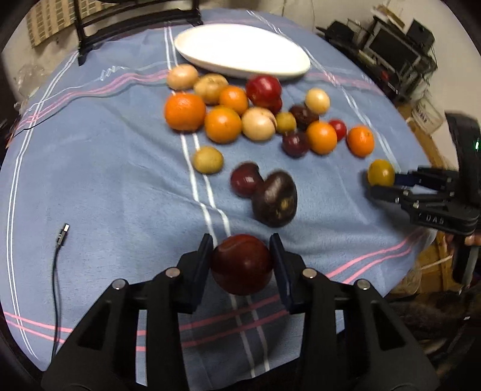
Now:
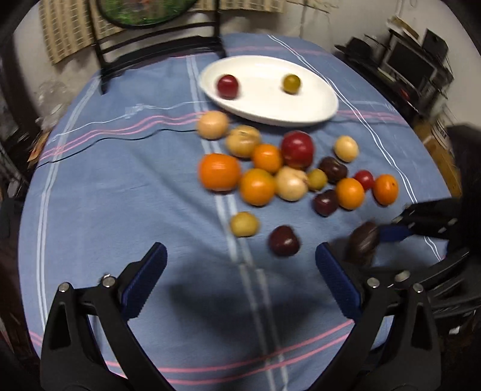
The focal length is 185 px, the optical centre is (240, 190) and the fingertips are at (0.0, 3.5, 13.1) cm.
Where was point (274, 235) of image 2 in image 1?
[237, 171]
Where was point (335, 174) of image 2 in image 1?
[305, 119]
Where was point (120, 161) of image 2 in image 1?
[91, 116]
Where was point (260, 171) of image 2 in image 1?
[226, 109]
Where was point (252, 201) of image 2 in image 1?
[216, 138]
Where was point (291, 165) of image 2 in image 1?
[258, 104]
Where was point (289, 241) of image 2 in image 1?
[254, 178]
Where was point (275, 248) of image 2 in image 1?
[238, 186]
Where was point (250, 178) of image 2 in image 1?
[215, 113]
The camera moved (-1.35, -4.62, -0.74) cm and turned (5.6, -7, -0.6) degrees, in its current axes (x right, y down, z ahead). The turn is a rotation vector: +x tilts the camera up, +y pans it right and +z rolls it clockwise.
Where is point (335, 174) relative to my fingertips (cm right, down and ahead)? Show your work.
In image 1: (305, 119)
Lens distortion: too large to triangulate
Depth ≈ 20.7 cm
Right of the camera ≈ 11.8 cm
Down from the camera ≈ -2.0 cm
From the fingertips = (right, down, depth) − fingertips = (11.8, -2.0, 20.7) − (0.0, 3.5, 13.1) = (11.8, -5.5, 7.6) cm
Between the fingers? no
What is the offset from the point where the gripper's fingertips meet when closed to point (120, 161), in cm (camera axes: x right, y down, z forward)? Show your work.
In image 1: (91, 116)
Lens distortion: too large to triangulate
Depth ≈ 21.8 cm
Right of the camera ≈ -16.8 cm
Down from the camera ≈ -4.0 cm
From the fingertips = (right, down, depth) − fingertips = (-16.8, -4.0, 21.8) − (0.0, 3.5, 13.1) = (-16.8, -7.5, 8.7) cm
Between the fingers? no
